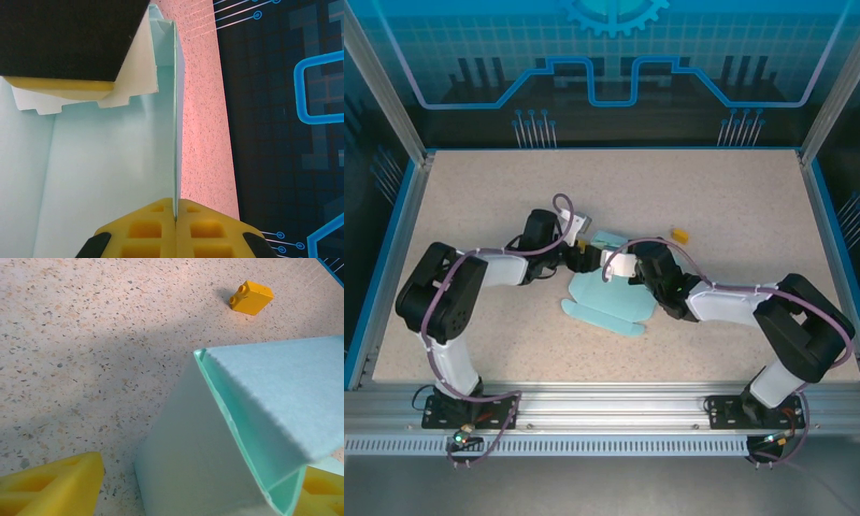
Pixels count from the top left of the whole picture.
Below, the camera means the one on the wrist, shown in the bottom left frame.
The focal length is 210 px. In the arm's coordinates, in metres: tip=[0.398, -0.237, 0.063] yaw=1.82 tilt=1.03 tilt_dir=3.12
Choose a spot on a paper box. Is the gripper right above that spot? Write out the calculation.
Paper box: pixel (215, 462)
Spot straight below the gripper: (174, 463)
Offset right in the image ≈ -0.003 m
Offset up in the image ≈ -0.005 m
Image right, in the arm's axes = (cos(yaw), sin(yaw)) = (cos(1.82), sin(1.82)) = (-0.247, 0.969)
Image up, in the arm's axes = (-sin(yaw), cos(yaw)) = (-0.969, -0.247)
Move = offset right × image right + offset up × image up = -0.003 × (-0.247, 0.969) + (-0.005) × (-0.969, -0.247) = (0.006, -0.002) m
New position = tip + move = (0.398, -0.237) + (0.006, -0.002) = (0.404, -0.239) m
Distance to move = √(0.006² + (-0.002)²) = 0.006 m
Lined up (within 0.02 m)? 0.006 < 0.02, so yes
